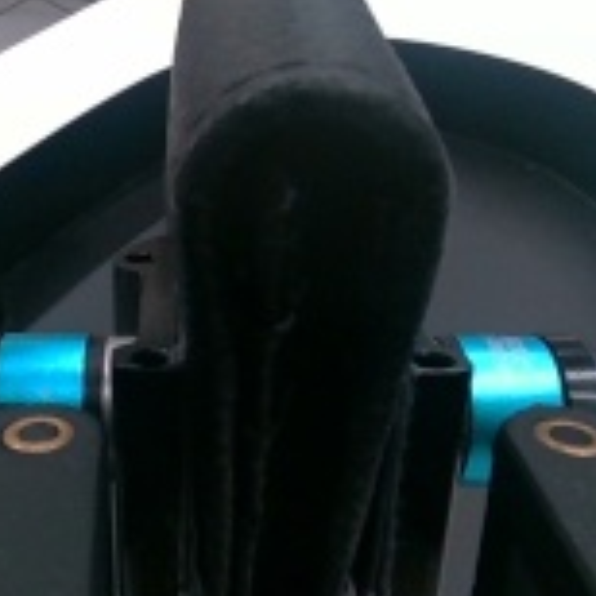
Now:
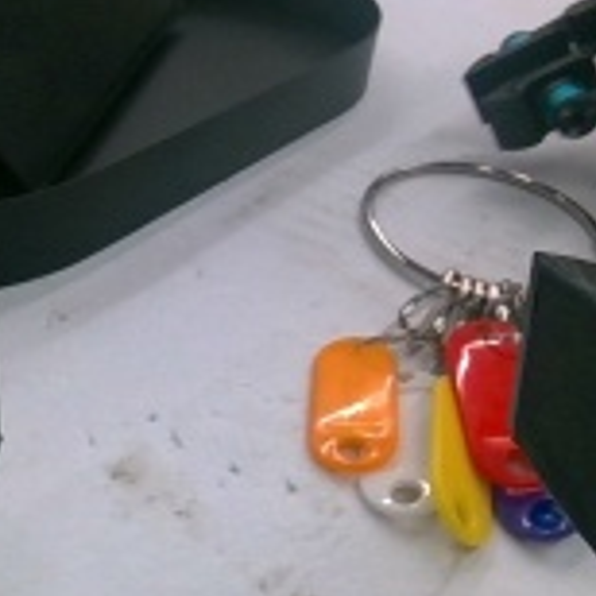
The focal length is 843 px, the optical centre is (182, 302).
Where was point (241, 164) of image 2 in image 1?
hidden
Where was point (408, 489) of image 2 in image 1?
out of view
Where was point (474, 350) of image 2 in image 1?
out of view
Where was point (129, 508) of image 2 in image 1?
out of view
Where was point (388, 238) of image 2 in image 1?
out of view
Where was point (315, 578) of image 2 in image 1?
out of view
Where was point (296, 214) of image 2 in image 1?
out of view
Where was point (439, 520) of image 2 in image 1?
out of view
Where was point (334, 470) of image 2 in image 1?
out of view
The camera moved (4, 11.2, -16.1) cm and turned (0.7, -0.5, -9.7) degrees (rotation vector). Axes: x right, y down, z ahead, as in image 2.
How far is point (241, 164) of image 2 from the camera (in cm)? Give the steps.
In image 1: hidden, so can't triangulate
Estimated depth ~ 31.0 cm
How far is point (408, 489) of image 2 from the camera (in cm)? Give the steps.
In image 1: out of view, so can't triangulate
Estimated depth ~ 20.1 cm
